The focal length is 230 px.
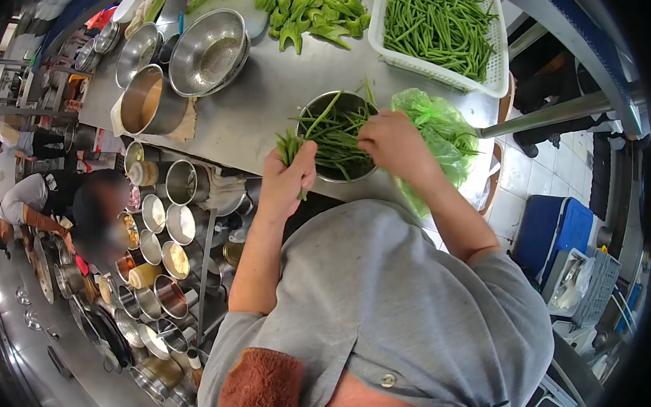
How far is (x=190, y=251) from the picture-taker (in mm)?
605

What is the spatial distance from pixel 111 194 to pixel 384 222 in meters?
0.966

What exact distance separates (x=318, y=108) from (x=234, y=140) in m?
0.222

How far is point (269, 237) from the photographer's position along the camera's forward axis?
336mm

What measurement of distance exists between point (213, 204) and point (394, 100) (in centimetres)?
50.6

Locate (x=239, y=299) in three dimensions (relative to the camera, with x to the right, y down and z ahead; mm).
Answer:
(-141, 163, 345)

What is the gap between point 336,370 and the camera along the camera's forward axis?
149mm

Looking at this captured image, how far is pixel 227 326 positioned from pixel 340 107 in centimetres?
44.6

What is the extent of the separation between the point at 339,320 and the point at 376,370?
2.67 inches

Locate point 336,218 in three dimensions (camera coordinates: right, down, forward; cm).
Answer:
(1.8, 2.4, 37.2)

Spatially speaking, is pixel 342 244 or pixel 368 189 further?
pixel 368 189

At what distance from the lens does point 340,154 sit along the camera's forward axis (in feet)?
1.398

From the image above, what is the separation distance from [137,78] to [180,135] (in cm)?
23.3

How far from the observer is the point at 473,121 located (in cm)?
41.9

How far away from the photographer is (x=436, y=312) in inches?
7.04

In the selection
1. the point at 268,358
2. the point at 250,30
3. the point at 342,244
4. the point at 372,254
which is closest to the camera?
the point at 268,358

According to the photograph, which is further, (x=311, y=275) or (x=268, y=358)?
(x=311, y=275)

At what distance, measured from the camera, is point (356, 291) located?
220mm

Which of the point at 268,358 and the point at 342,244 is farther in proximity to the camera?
the point at 342,244

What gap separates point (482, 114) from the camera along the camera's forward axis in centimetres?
41.2

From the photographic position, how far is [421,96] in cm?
40.2

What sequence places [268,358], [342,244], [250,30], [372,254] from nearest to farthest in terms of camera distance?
[268,358] < [372,254] < [342,244] < [250,30]

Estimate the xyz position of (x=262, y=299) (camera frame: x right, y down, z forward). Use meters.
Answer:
(-0.103, 0.163, 0.357)
